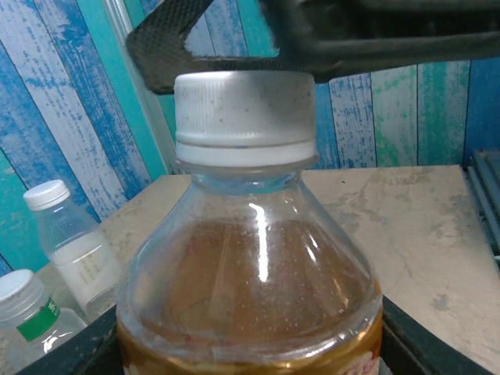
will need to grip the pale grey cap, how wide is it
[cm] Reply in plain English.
Roughly 1.7 centimeters.

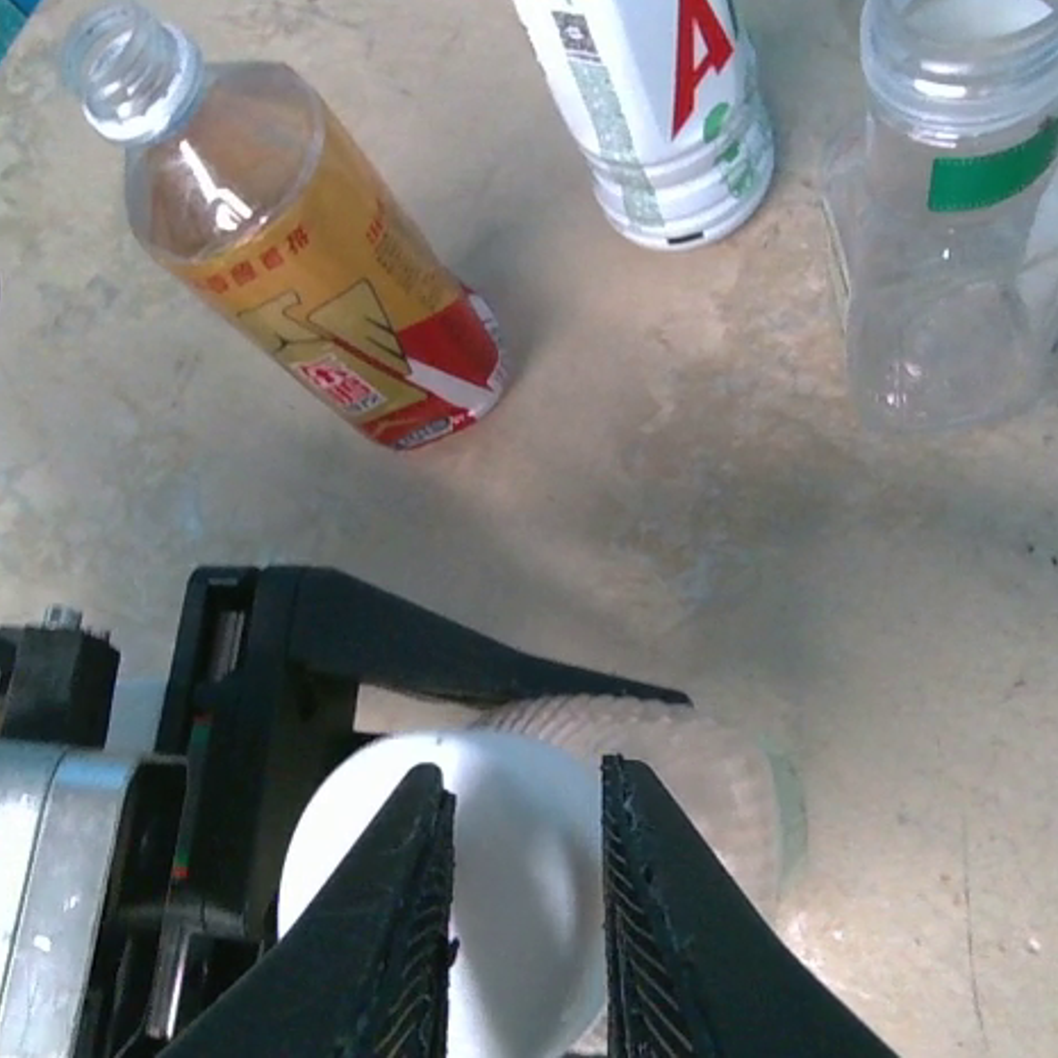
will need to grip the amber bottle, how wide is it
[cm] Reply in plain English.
Roughly 6.0 centimeters.

